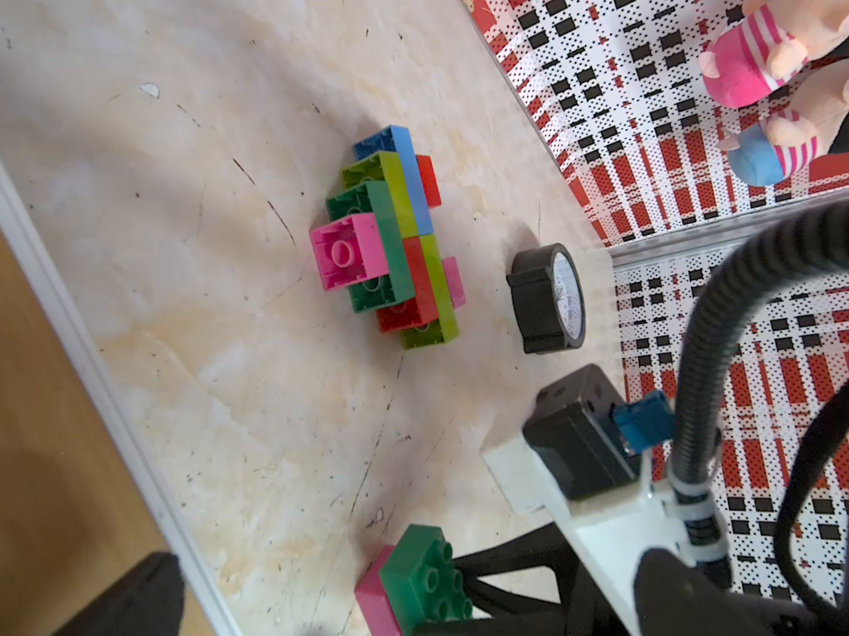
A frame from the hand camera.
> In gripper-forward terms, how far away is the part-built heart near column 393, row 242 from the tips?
Around 18.8 centimetres.
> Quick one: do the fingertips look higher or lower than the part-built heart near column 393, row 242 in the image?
Lower.
